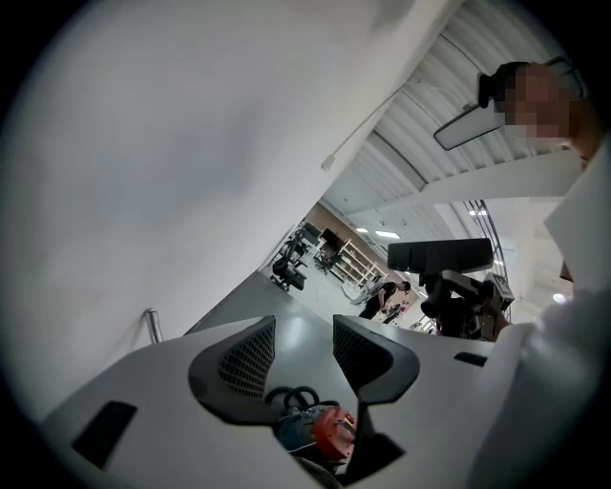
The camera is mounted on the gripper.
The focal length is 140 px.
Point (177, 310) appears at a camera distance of 0.39 meters.
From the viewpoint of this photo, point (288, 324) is 1.45 meters away.
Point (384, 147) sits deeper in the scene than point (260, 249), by 0.54 meters.
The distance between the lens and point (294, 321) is 1.56 meters.
